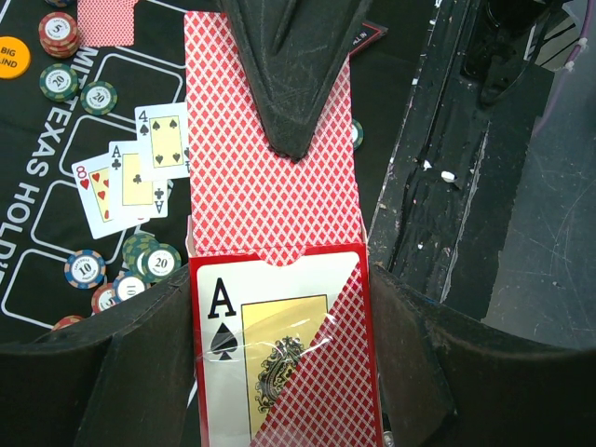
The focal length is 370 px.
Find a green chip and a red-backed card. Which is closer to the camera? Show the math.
Green chip: at (98, 97), depth: about 40.6 cm
Red-backed card: at (274, 300), depth: about 12.9 cm
Depths: 12.9 < 40.6
Closer: red-backed card
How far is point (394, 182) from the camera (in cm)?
42.8
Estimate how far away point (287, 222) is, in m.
0.132
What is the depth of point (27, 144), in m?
0.396
